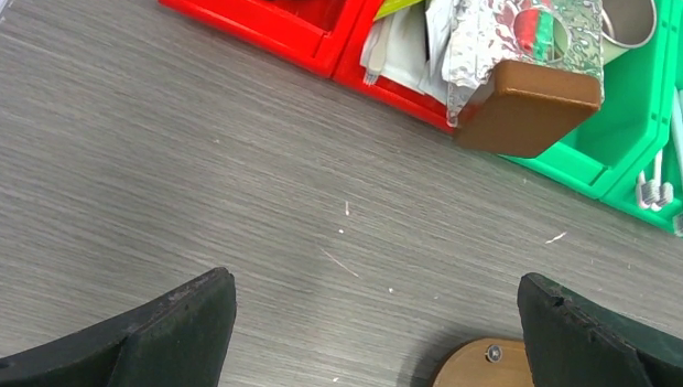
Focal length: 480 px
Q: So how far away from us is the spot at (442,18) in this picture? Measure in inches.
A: 12.3
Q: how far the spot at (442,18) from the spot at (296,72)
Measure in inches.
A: 4.5
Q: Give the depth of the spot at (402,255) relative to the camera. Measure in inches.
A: 13.9
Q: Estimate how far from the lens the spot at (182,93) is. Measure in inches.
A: 13.3
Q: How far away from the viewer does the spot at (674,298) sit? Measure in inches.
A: 16.3
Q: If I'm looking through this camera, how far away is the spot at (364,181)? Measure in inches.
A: 14.1
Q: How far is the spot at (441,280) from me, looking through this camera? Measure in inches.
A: 14.0
